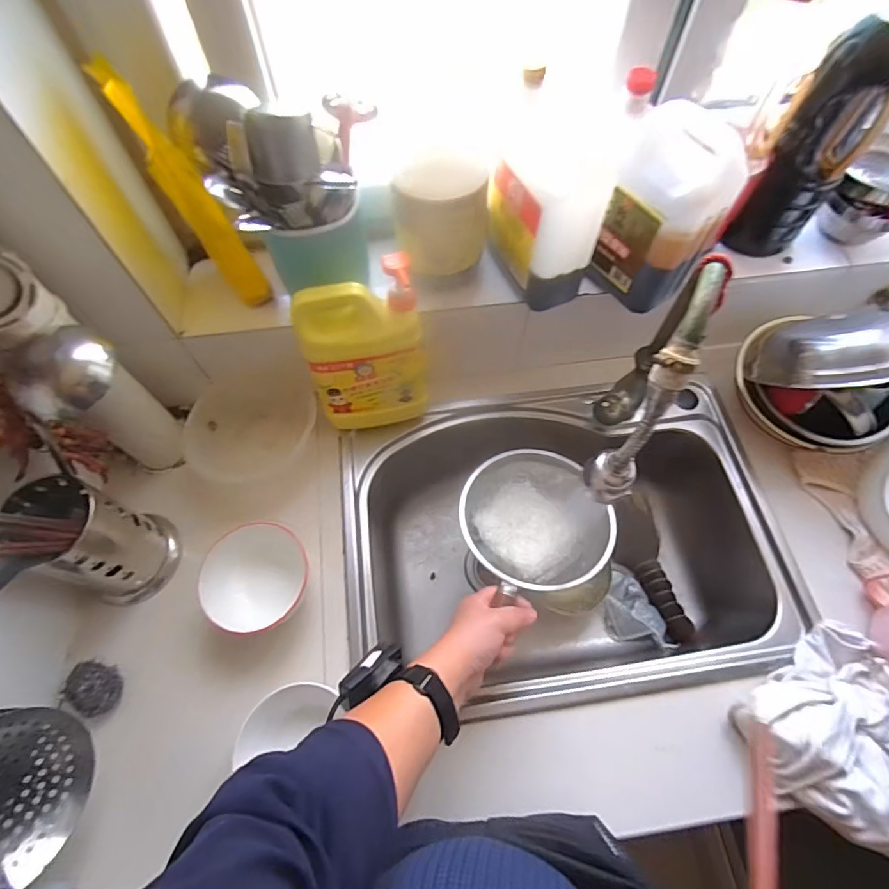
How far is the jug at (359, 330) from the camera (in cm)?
62.3
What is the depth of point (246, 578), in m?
0.556
